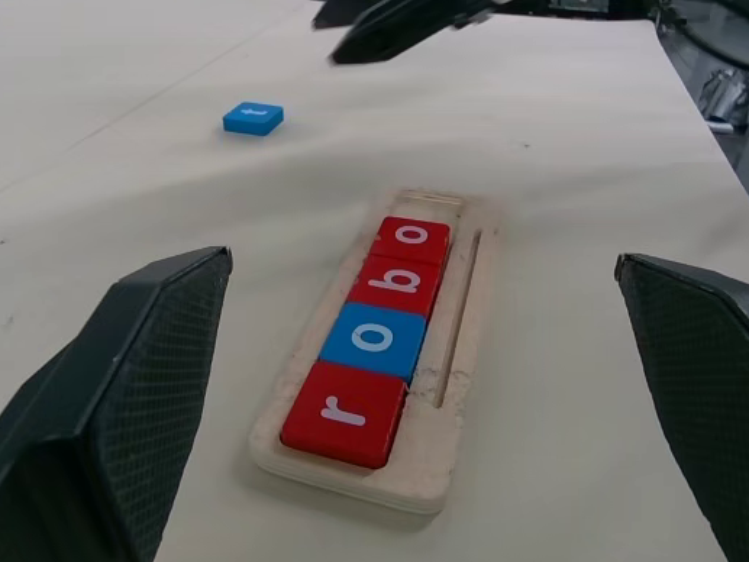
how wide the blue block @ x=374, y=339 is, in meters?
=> 0.031
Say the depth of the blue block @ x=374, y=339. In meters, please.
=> 0.200
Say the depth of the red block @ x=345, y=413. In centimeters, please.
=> 17.3
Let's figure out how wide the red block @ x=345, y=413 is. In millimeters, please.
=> 32
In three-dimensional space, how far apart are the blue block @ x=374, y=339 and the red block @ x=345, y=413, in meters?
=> 0.033
